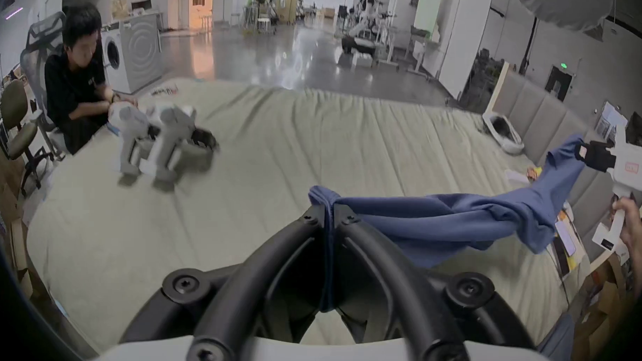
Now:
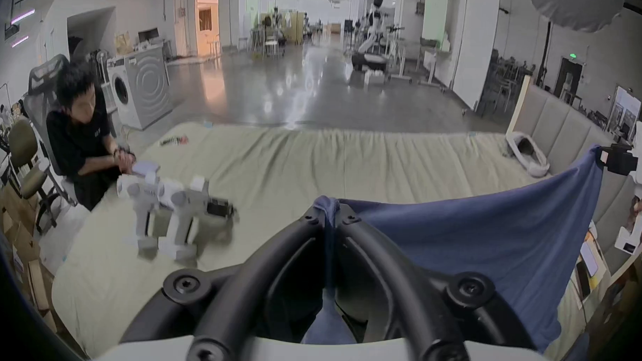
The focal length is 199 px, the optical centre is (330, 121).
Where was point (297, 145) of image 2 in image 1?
[281, 98]
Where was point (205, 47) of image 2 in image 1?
[197, 21]
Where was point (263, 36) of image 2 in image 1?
[256, 13]
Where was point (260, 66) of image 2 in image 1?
[251, 43]
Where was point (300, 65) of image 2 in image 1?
[290, 45]
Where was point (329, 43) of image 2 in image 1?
[321, 26]
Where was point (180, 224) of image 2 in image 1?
[164, 144]
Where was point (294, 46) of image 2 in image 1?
[286, 26]
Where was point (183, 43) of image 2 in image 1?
[175, 16]
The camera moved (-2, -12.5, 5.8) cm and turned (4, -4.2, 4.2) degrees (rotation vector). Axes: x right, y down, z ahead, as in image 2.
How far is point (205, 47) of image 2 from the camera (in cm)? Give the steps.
In image 1: (197, 21)
Lens distortion: too large to triangulate
Depth ≈ 576.3 cm
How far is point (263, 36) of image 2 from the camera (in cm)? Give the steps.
In image 1: (256, 13)
Lens distortion: too large to triangulate
Depth ≈ 542.8 cm
